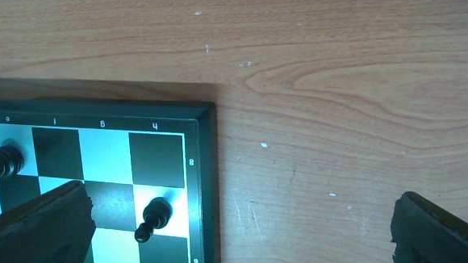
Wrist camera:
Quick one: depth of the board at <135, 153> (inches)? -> around 7 inches
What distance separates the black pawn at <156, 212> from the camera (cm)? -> around 18 centimetres
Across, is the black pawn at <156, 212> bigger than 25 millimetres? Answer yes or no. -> no
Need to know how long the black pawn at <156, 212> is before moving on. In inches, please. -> around 1 inch
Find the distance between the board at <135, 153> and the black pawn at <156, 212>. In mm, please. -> around 35 millimetres
